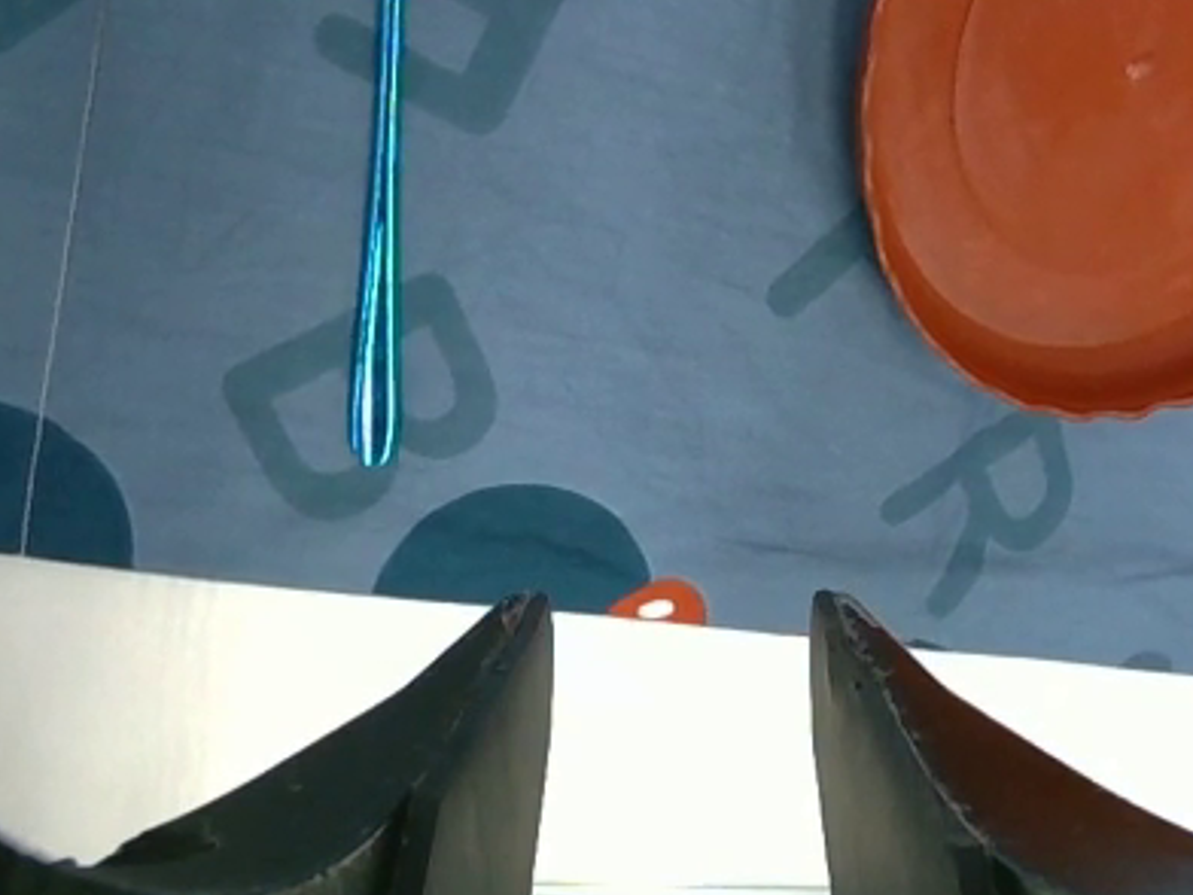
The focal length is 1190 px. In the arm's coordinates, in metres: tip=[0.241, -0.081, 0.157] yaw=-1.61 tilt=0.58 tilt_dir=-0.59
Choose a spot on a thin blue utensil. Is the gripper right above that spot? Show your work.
Thin blue utensil: at (381, 330)
Going straight down, the gripper lands at: (485, 337)
Error right in the picture ≈ -0.023 m
Error up in the picture ≈ 0.004 m
Picture right, in the arm's axes = (cos(yaw), sin(yaw)) = (cos(-1.61), sin(-1.61)) = (-0.039, -0.999)
Picture up, in the arm's axes = (-sin(yaw), cos(yaw)) = (0.999, -0.039)
Move = error right × picture right + error up × picture up = -0.023 × (-0.039, -0.999) + 0.004 × (0.999, -0.039) = (0.005, 0.023) m
Target = tip + move = (0.241, -0.081) + (0.005, 0.023) = (0.246, -0.058) m
Length of the move = √(0.005² + 0.023²) = 0.024 m
Lined up (within 0.02 m)? 0.024 ≥ 0.02, so no
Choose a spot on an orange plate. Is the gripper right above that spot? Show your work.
Orange plate: at (1179, 22)
Going straight down, the gripper lands at: (485, 337)
Error right in the picture ≈ 0.176 m
Error up in the picture ≈ 0.066 m
Picture right, in the arm's axes = (cos(yaw), sin(yaw)) = (cos(-1.61), sin(-1.61)) = (-0.039, -0.999)
Picture up, in the arm's axes = (-sin(yaw), cos(yaw)) = (0.999, -0.039)
Move = error right × picture right + error up × picture up = 0.176 × (-0.039, -0.999) + 0.066 × (0.999, -0.039) = (0.059, -0.178) m
Target = tip + move = (0.241, -0.081) + (0.059, -0.178) = (0.300, -0.259) m
Length of the move = √(0.059² + (-0.178)²) = 0.188 m
Lined up (within 0.02 m)? 0.188 ≥ 0.02, so no
